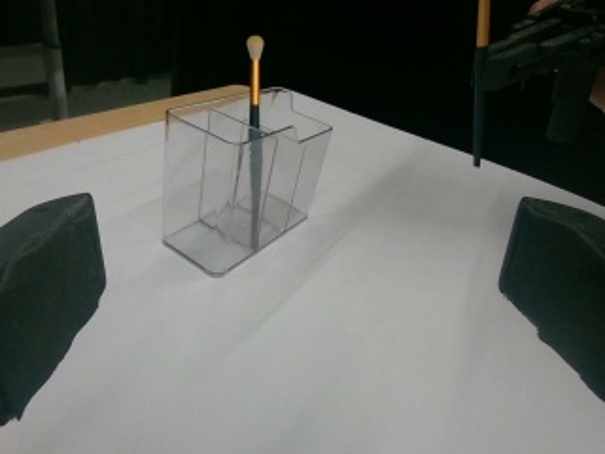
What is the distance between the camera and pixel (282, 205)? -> It's about 12.5 inches away.
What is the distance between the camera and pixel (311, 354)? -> It's about 9.8 inches away.
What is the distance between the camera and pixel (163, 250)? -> It's about 11.8 inches away.
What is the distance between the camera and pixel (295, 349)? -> It's about 9.9 inches away.
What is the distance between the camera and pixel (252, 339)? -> It's about 9.8 inches away.
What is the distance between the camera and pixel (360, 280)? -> It's about 12.6 inches away.
